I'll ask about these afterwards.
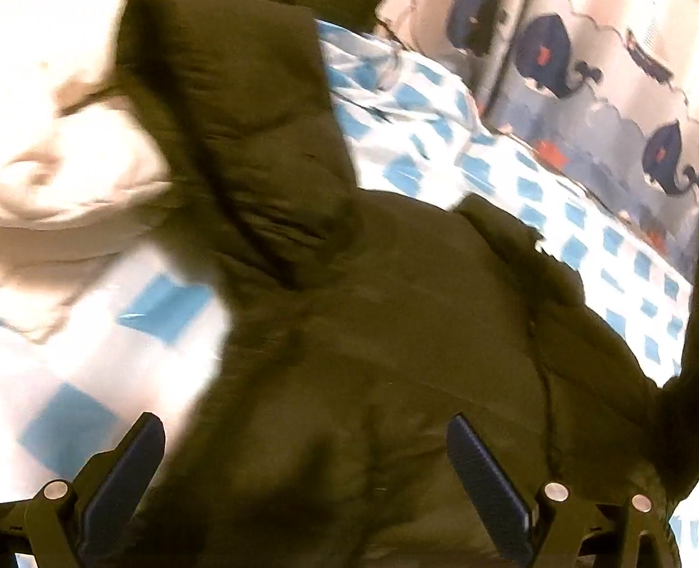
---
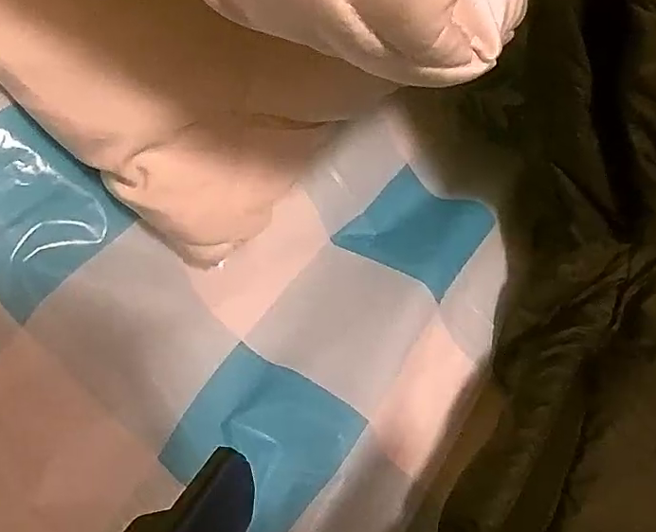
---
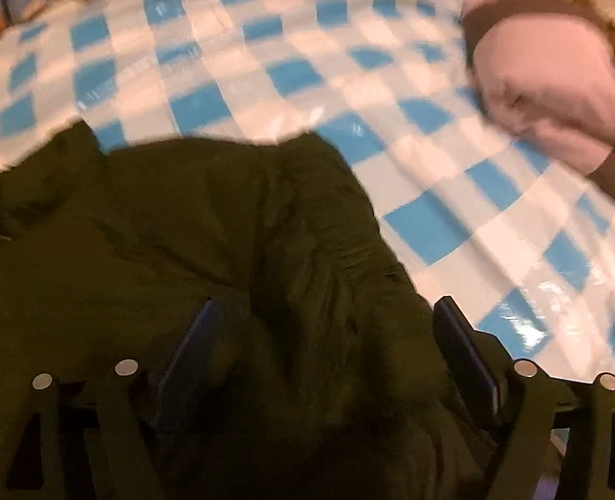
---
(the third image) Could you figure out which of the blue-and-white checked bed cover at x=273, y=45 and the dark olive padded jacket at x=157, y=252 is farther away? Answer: the blue-and-white checked bed cover
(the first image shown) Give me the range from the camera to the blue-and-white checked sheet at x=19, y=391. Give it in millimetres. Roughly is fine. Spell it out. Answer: one hundred thirty millimetres
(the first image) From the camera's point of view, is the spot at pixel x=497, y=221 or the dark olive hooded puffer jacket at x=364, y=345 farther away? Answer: the spot at pixel x=497, y=221
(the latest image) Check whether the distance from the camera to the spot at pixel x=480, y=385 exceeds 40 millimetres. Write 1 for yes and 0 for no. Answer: 1
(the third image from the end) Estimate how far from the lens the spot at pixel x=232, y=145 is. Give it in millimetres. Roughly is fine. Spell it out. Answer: one hundred sixty-seven millimetres
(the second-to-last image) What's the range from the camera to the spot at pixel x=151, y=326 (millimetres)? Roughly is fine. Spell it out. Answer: one hundred eighty-three millimetres
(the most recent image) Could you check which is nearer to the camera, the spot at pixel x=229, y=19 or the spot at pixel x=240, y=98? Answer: the spot at pixel x=240, y=98
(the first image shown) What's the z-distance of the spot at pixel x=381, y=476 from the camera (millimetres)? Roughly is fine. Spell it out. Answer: one hundred seventy-five millimetres
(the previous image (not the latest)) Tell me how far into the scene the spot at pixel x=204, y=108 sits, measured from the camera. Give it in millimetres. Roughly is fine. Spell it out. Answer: one hundred seventy-four millimetres
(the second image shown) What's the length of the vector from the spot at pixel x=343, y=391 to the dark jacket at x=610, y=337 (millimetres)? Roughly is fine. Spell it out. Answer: one hundred seven millimetres
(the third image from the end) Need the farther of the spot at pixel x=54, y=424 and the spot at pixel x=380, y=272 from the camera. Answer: the spot at pixel x=380, y=272
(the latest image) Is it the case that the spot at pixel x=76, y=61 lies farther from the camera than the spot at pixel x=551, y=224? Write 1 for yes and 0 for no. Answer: 1
